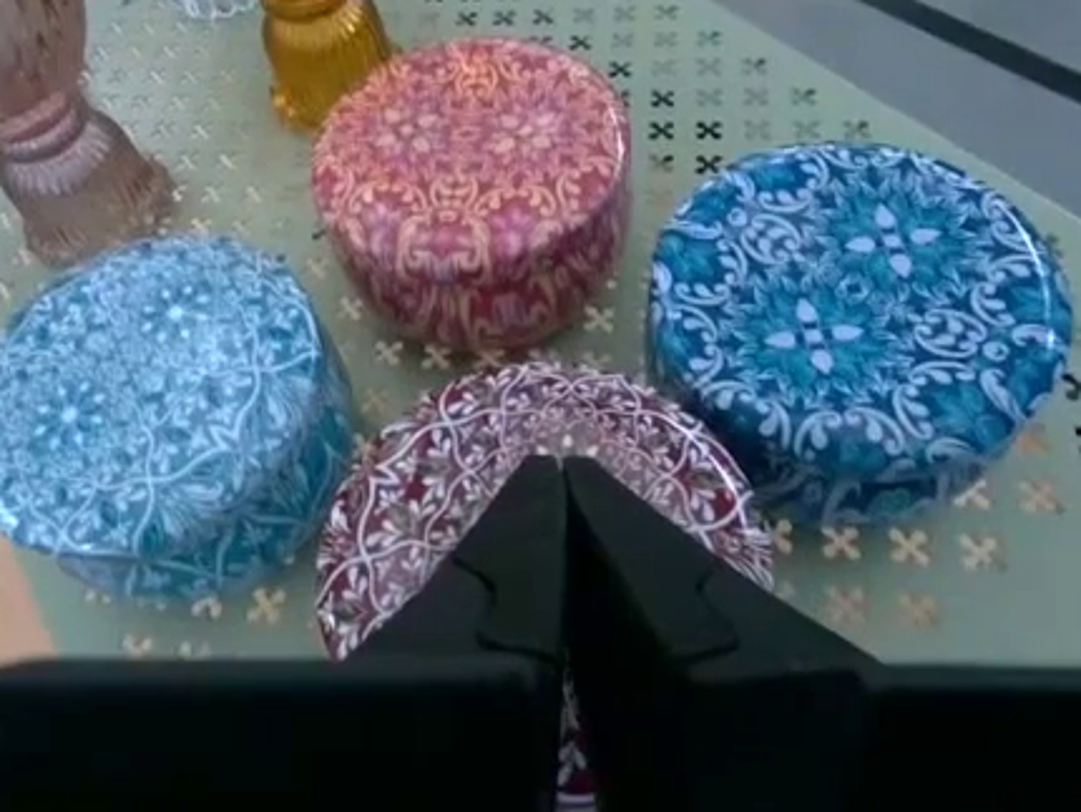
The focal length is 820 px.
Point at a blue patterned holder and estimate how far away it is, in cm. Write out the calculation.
Position in the image: (863, 312)
Edge pixels: (729, 169), (981, 469)
Span in the image = √((981 − 729)² + (469 − 169)²) = 392 px
Real span ≈ 5.7 cm
Distance = focal length × real span ÷ span in the image = 820 × 5.7 ÷ 392 = 11.9 cm
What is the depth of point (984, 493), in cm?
13.6
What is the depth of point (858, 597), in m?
0.129
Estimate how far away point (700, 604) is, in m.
0.066
